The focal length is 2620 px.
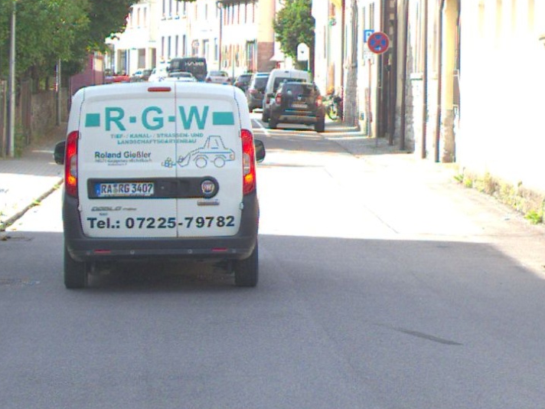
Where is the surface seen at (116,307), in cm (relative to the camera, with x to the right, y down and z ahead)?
(-130, 85, 2192)

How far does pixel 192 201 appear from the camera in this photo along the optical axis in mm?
22586

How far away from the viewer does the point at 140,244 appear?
74.2 feet

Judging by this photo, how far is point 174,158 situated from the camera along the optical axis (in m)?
22.6

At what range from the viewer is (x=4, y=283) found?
24.4m

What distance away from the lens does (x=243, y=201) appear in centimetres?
2265

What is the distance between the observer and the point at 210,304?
22.1 meters

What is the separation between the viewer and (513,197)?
131 feet

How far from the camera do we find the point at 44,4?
5502cm

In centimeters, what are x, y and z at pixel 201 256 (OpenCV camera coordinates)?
(-61, 45, 2263)

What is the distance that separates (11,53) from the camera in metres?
56.1
